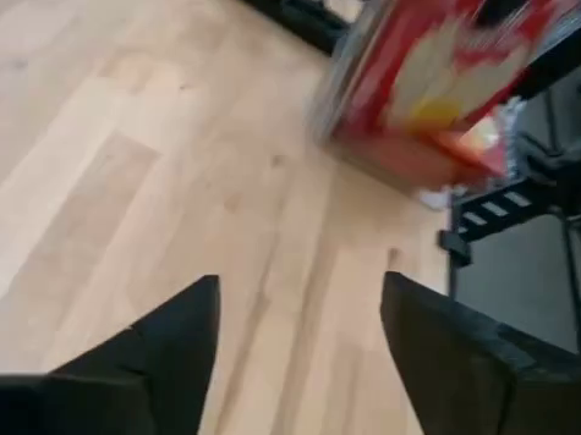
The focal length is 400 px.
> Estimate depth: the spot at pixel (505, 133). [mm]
It's roughly 488 mm from the lens.
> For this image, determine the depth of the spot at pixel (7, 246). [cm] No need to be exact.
29 cm.
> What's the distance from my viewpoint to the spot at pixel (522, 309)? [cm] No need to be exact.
That's 176 cm.
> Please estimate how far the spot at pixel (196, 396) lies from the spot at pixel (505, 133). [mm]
approx 512 mm
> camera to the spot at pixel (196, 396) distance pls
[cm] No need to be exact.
I'd estimate 8 cm.
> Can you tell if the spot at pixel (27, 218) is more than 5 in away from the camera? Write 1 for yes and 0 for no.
1
